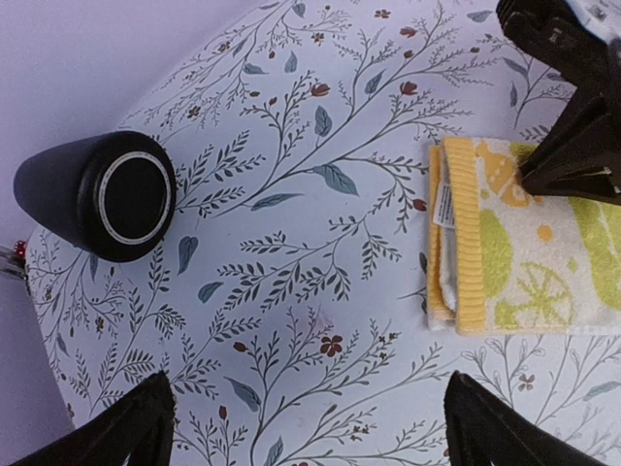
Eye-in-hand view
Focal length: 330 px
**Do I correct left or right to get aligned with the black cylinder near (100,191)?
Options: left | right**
left

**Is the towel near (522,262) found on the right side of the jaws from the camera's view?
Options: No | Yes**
Yes

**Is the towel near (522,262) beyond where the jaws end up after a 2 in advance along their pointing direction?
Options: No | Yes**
Yes

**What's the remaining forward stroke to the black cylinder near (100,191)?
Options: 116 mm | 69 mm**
116 mm

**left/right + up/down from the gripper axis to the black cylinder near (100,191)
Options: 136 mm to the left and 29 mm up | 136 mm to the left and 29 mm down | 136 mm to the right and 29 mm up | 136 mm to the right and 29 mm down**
136 mm to the left and 29 mm up

